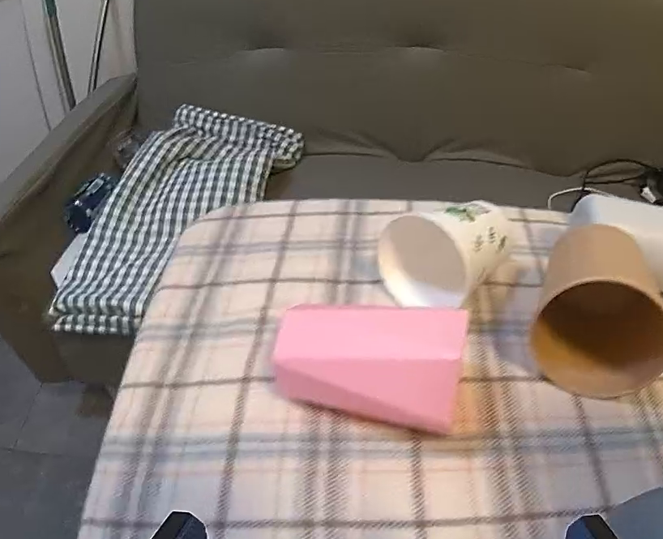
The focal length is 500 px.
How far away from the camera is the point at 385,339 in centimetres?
23.8

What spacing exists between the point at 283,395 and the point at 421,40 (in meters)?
0.813

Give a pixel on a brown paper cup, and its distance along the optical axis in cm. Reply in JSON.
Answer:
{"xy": [602, 324], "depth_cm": 31.6}

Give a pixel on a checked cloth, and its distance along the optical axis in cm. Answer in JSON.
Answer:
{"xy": [177, 186], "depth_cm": 79.0}

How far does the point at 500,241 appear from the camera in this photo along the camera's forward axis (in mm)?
328

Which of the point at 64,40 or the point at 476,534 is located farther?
the point at 64,40

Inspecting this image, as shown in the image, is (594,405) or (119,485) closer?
(119,485)

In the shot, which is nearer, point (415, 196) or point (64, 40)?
point (415, 196)

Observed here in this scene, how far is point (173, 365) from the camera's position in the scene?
30.2cm

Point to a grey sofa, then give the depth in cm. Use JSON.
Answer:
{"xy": [404, 73], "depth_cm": 90.9}

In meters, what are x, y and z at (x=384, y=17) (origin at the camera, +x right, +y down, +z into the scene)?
(0.085, -0.488, 0.864)

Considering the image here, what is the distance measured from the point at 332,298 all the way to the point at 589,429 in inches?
7.47

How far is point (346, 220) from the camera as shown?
0.426m

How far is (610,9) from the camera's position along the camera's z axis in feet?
2.562

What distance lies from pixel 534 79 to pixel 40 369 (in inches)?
41.69

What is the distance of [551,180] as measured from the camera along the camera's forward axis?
36.28 inches

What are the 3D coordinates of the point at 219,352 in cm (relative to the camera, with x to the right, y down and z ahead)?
(-7.2, 5.1, 30.9)

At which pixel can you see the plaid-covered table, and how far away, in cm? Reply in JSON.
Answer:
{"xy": [404, 478], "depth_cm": 23.5}

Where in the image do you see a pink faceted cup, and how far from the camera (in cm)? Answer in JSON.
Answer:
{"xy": [375, 369], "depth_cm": 23.3}

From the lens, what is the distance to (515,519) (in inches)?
8.35

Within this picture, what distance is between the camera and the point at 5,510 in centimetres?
72.7

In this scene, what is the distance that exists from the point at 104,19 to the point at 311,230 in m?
0.931

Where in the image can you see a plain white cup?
(647, 243)
